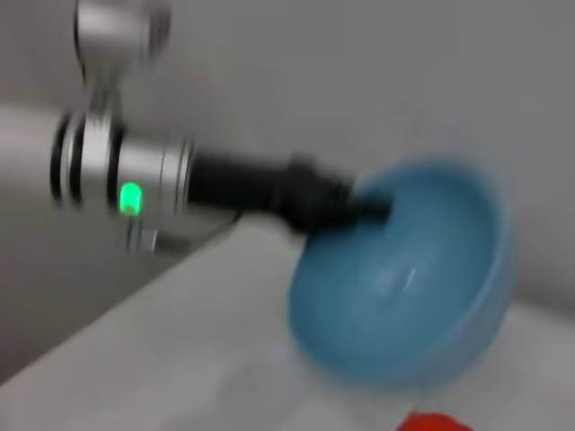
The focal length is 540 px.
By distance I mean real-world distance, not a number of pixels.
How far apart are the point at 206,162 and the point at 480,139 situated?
254 millimetres

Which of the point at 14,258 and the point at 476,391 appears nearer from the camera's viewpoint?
the point at 476,391

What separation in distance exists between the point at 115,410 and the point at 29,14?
833 mm

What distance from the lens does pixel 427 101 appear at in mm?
513

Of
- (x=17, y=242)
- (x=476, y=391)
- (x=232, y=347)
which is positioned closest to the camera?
(x=476, y=391)

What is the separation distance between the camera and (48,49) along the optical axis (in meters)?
1.095

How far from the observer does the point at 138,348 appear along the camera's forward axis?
67.1 centimetres

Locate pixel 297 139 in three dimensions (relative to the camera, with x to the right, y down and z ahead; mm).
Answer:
(5, -98, 687)

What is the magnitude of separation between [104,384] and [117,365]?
0.028m

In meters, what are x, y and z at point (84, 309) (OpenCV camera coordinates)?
(-0.535, 0.237, 1.399)

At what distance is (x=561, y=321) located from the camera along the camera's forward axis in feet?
1.582

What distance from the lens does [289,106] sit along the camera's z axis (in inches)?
26.11

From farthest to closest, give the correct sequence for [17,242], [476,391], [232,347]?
[17,242]
[232,347]
[476,391]

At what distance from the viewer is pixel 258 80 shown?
679 millimetres

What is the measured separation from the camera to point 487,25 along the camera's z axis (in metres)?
0.424

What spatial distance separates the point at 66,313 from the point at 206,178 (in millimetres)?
1159

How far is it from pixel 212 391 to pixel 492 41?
0.416 m

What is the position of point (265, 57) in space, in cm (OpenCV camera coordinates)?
(-3.3, -18.9, 64.5)

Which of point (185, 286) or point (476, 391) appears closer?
point (476, 391)

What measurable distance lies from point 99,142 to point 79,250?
103.4 cm

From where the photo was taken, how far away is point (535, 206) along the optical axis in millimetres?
488

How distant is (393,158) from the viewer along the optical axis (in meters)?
0.586

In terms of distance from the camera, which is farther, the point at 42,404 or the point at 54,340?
the point at 54,340
